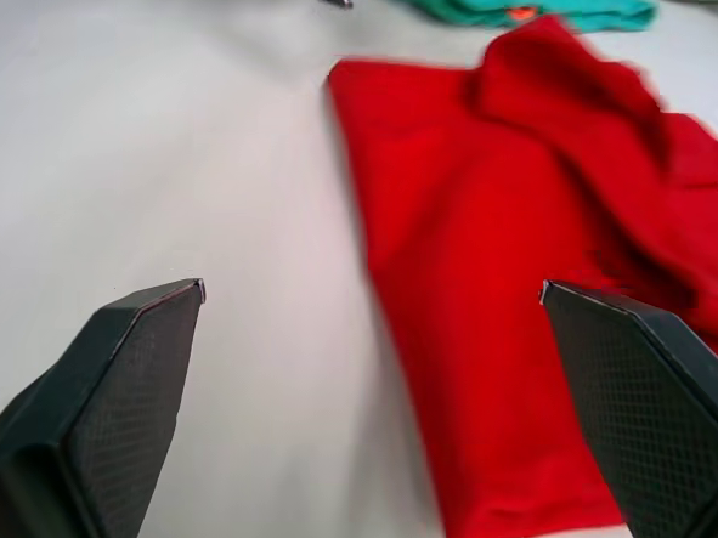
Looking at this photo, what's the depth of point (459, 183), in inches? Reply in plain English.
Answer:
Along the camera's viewing axis, point (459, 183) is 8.6 inches out.
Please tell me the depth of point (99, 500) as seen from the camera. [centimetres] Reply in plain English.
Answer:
From the viewpoint of this photo, point (99, 500) is 5.9 centimetres away.
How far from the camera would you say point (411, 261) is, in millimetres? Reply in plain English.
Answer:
Point (411, 261) appears at a camera distance of 188 millimetres.
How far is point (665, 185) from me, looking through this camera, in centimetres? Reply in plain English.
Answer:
From the lens, point (665, 185) is about 26.2 centimetres away.
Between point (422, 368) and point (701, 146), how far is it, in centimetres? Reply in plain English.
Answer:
distance from point (701, 146) to point (422, 368) is roughly 23.9 centimetres
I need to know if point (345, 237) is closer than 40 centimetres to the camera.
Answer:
yep
